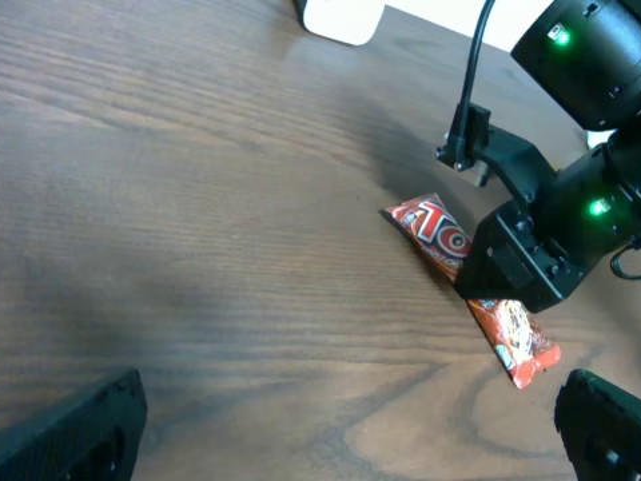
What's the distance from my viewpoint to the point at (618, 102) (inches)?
7.9 inches
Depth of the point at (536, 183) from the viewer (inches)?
10.4 inches
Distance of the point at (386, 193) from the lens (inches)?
15.0 inches
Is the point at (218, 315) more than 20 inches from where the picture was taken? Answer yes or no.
no
